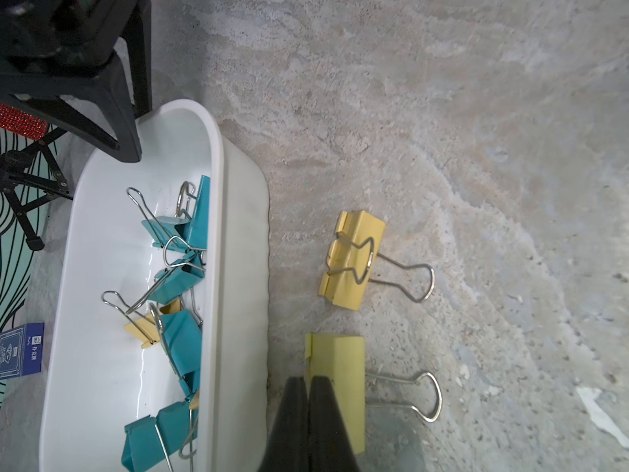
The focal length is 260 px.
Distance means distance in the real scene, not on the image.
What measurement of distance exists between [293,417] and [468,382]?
9.9 cm

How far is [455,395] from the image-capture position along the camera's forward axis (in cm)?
13.0

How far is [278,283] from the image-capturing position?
185mm

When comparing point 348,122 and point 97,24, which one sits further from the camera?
point 348,122

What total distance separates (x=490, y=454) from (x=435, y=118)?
161 mm

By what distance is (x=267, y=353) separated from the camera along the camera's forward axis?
0.175 m

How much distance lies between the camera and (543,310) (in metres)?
0.121

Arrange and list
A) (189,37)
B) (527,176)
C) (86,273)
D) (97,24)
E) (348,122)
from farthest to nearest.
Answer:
1. (189,37)
2. (86,273)
3. (348,122)
4. (527,176)
5. (97,24)

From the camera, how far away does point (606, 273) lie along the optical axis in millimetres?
114

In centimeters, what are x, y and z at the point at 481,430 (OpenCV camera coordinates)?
(7.8, 8.5, 12.3)

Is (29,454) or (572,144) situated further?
(29,454)

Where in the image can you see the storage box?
(221, 164)

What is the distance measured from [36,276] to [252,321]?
1.450 ft

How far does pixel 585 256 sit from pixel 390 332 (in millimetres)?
92

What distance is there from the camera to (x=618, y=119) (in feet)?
0.397

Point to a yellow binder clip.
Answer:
[337,359]

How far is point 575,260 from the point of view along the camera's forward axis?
119 mm

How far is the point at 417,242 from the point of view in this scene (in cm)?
14.9

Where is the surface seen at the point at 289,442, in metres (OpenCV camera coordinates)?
(-0.006, 0.048, 0.065)
